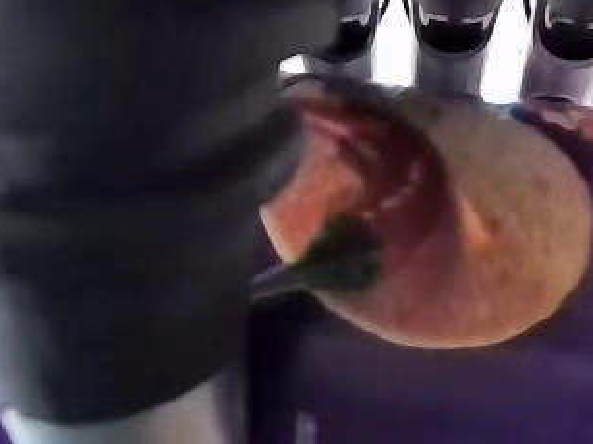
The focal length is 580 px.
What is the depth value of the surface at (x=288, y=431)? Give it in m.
0.081 metres
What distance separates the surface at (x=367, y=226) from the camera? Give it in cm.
8.3 centimetres
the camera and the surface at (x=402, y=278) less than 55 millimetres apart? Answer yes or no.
no
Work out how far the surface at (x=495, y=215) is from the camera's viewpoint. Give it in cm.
8.2 centimetres
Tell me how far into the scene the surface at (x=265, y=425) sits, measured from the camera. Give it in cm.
8.2 centimetres
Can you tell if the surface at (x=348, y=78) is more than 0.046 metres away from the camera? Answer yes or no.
yes
